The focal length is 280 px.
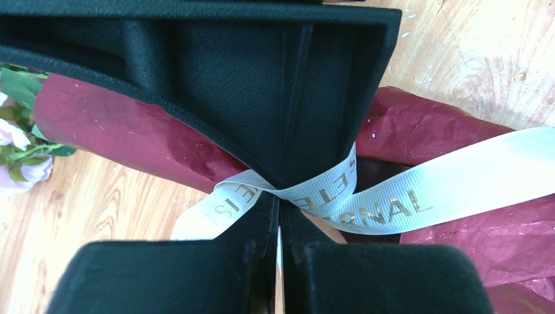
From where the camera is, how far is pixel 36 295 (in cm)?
33.1

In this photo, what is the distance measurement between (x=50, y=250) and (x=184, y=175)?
259mm

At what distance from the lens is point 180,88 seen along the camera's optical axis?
0.247 ft

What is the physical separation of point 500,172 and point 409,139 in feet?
0.107

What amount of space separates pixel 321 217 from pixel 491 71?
126mm

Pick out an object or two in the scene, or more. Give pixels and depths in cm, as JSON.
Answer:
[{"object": "dark red paper", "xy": [117, 130], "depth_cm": 19.3}, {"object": "ribbon", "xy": [458, 173], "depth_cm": 9.8}]

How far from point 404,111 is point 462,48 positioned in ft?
0.247

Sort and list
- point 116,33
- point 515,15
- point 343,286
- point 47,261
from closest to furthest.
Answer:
point 343,286, point 116,33, point 515,15, point 47,261

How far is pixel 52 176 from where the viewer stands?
1.031ft

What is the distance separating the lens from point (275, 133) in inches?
3.61

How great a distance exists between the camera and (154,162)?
0.185 metres

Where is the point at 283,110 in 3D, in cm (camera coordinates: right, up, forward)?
(0.2, 1.4, 8.7)

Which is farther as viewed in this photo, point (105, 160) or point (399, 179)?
point (105, 160)

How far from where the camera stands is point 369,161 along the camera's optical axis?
0.408 feet

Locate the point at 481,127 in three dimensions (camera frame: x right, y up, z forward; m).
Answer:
(0.076, 0.011, 0.103)

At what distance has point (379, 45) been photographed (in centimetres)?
7.1

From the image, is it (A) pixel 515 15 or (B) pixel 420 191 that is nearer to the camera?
(B) pixel 420 191

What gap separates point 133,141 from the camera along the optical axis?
0.189m
